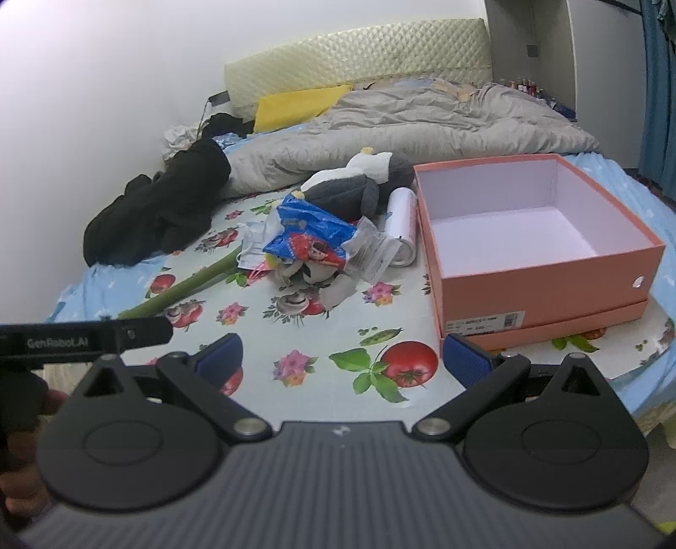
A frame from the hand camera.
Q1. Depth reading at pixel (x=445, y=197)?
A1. 0.575 meters.

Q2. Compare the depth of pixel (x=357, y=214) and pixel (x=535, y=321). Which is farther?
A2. Pixel (x=357, y=214).

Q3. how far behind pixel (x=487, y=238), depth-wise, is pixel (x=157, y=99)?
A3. 1.172 meters.

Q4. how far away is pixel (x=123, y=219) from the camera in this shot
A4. 0.731 meters.

